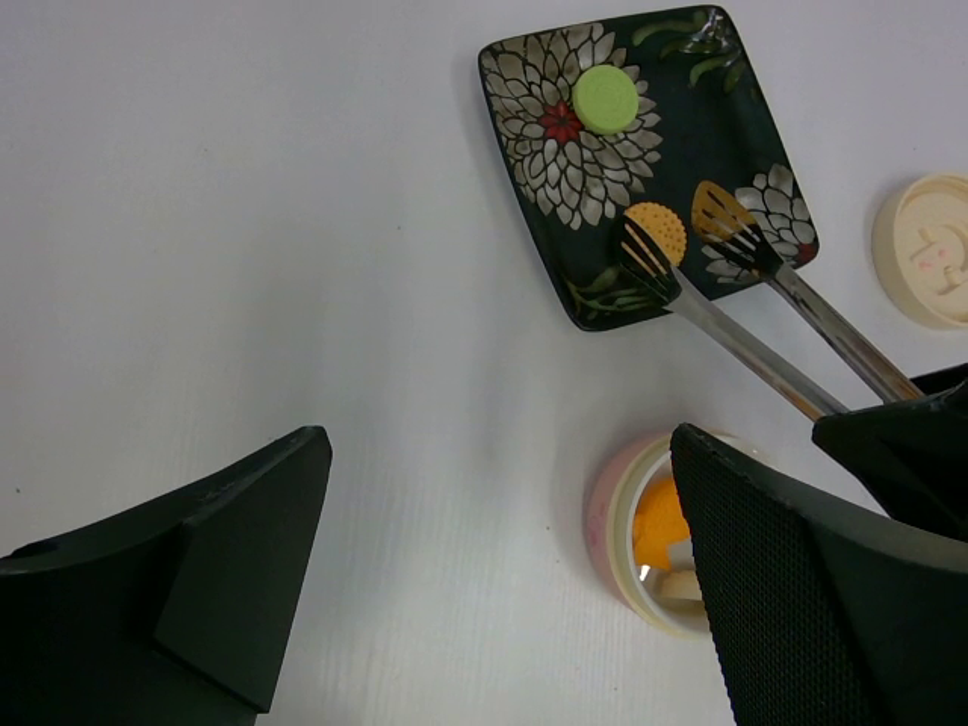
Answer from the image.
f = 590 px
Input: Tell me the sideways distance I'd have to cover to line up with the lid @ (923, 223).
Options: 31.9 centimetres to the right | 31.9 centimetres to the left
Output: 31.9 centimetres to the right
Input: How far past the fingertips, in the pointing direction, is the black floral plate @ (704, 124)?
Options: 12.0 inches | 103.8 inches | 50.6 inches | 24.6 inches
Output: 12.0 inches
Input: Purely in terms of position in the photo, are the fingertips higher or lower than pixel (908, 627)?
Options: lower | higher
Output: higher
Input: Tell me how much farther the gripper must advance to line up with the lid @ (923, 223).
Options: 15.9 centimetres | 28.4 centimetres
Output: 28.4 centimetres
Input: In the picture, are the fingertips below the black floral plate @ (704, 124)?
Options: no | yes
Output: yes
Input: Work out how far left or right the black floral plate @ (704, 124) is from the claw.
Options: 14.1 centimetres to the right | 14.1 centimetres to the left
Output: 14.1 centimetres to the right
